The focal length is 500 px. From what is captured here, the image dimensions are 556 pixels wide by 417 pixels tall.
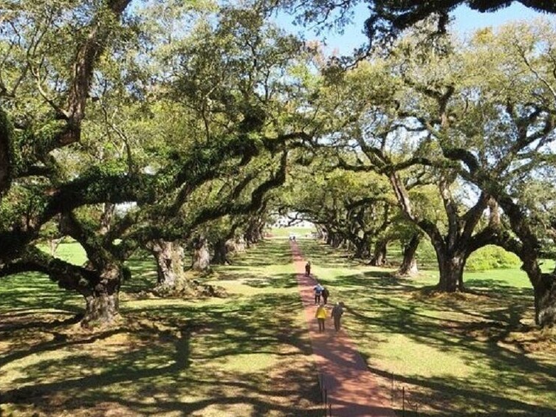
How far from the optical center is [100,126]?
1784 centimetres

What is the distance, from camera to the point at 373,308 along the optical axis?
78.3 ft

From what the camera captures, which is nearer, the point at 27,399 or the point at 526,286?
the point at 27,399

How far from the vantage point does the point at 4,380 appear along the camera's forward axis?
1307cm

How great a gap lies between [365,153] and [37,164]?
16818 mm

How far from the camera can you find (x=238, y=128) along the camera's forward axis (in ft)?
62.8

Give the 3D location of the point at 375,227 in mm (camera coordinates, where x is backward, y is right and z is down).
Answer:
(-49889, 9769, 1923)

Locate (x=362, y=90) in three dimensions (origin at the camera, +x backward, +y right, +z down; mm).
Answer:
(-22823, 3890, -5403)

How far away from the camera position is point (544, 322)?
17.1 m

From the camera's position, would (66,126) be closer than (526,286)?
Yes

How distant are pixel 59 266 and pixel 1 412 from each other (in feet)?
28.8

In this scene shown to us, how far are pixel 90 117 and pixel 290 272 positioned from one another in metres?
26.0

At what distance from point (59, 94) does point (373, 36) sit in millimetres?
9655

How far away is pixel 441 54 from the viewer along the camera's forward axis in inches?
462

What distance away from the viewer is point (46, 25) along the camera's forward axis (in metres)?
10.1

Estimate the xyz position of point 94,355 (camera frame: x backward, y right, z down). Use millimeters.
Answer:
(-15460, -5498, 4424)

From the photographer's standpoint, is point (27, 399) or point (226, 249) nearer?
point (27, 399)

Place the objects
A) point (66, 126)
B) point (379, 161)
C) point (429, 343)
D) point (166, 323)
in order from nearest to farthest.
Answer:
point (66, 126) < point (429, 343) < point (166, 323) < point (379, 161)

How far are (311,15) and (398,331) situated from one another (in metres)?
12.6

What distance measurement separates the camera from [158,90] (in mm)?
16863

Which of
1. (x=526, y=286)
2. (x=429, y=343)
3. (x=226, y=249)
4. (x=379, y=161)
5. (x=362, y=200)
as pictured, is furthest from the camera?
(x=226, y=249)

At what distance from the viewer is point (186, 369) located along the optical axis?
45.6ft

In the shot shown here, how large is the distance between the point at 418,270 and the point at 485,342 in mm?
27087
